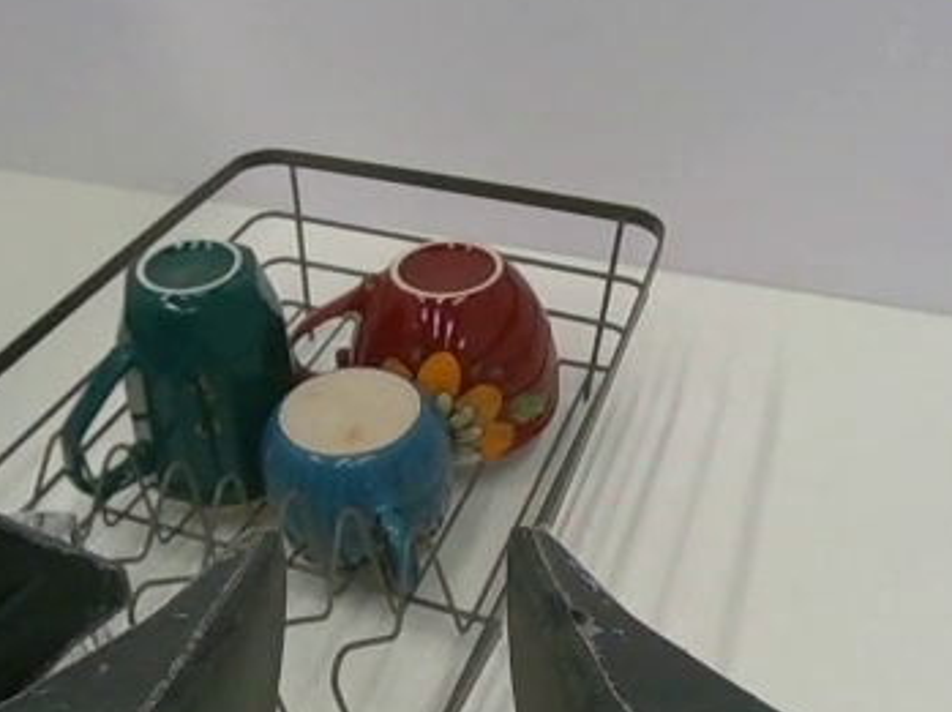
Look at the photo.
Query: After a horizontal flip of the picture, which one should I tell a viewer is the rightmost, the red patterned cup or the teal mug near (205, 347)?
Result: the teal mug
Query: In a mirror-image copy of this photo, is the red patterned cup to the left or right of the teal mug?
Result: left
